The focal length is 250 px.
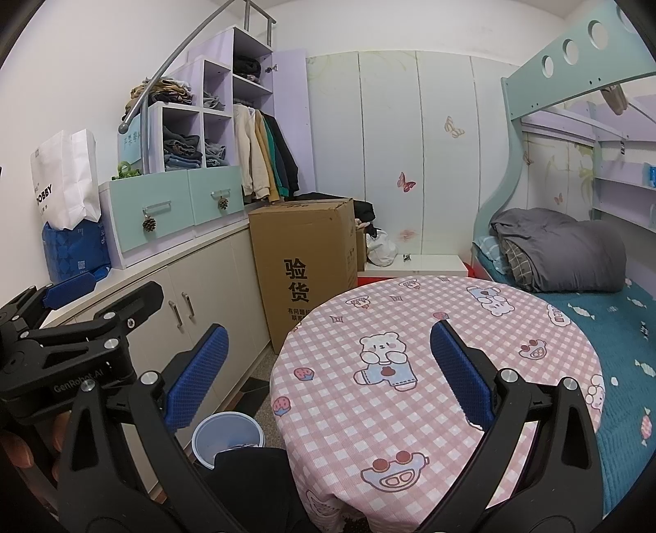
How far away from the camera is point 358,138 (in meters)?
1.555

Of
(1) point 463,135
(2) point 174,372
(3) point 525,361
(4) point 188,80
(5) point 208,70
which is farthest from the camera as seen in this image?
(1) point 463,135

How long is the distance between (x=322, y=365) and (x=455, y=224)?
5.033 ft

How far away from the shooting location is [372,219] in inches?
62.22

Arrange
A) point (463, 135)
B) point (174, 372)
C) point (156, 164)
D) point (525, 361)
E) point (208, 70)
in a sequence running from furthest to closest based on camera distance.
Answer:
point (463, 135) → point (208, 70) → point (156, 164) → point (525, 361) → point (174, 372)

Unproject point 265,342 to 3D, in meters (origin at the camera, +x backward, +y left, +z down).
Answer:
(-1.335, 0.362, 0.510)

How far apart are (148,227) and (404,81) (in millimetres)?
1660

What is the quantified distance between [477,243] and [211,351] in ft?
5.757

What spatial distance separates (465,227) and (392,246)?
1.789ft

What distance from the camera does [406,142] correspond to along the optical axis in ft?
4.872

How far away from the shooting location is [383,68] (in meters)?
1.347

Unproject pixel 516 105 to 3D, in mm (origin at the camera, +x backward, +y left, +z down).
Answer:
(-1045, -1164, -910)

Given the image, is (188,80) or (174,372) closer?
(174,372)

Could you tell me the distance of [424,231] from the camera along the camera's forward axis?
163.9 centimetres

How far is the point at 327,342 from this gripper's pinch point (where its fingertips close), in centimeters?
29.2

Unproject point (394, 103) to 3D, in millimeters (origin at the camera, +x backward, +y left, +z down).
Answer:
(-1418, -428, -977)

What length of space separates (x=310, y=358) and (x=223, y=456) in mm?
219

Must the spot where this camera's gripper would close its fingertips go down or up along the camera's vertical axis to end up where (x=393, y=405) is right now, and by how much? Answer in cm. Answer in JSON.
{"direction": "down", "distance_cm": 15.0}

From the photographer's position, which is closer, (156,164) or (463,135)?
(156,164)

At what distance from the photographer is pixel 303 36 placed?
136.8cm

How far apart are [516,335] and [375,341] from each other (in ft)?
0.845

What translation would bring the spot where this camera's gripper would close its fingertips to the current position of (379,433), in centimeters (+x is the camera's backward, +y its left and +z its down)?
(-9.4, -5.5, 16.4)

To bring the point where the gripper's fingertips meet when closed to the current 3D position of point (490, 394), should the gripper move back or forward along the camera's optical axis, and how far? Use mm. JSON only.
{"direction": "back", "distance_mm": 70}

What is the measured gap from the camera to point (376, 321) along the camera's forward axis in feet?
1.467

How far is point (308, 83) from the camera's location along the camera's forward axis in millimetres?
1500

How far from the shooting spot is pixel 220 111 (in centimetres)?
103.8

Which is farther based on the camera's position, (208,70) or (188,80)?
(208,70)
